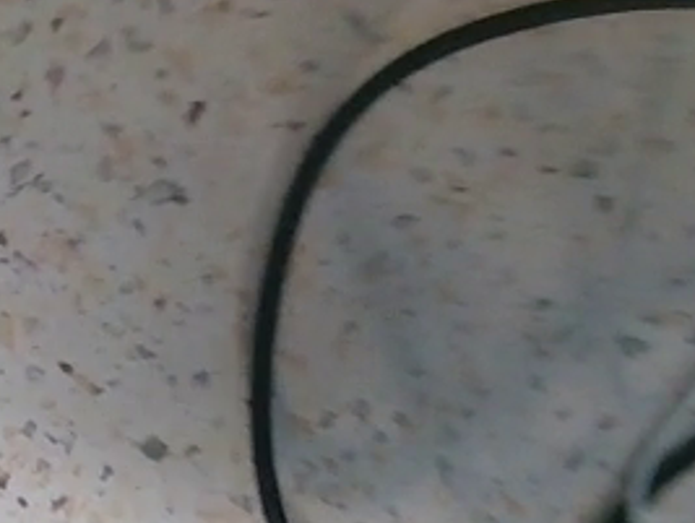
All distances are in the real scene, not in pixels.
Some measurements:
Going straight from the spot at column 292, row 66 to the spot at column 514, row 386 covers 5.6 centimetres.
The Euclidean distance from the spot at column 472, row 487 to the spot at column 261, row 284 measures 4.3 centimetres.
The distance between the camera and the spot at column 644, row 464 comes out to 15.7 centimetres.
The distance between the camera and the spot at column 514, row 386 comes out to 15.3 centimetres.
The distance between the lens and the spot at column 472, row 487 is 15.3 centimetres.
